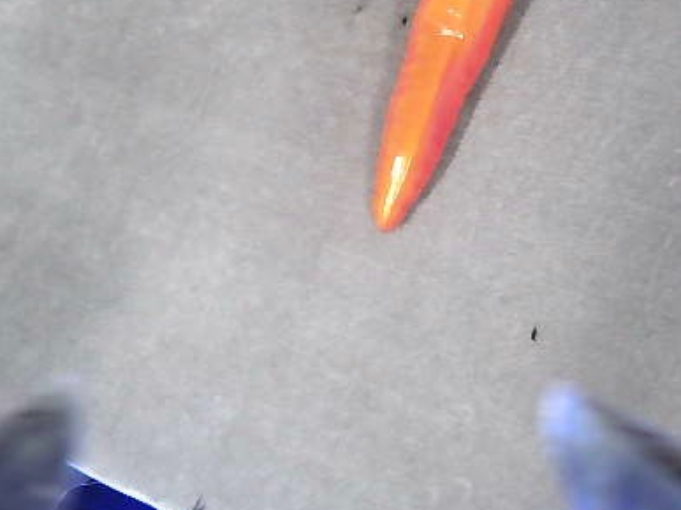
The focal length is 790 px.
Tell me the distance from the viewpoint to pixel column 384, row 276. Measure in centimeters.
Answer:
Maybe 35.8 centimeters.
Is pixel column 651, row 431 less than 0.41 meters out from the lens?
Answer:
Yes.
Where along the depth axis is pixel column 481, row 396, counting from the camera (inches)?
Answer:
Depth: 13.3 inches.
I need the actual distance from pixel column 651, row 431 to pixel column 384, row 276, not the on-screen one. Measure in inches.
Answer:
It's about 5.0 inches.
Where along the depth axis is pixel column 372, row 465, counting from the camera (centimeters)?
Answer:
Looks like 33.7 centimeters.
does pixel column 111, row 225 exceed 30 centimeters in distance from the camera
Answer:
Yes.
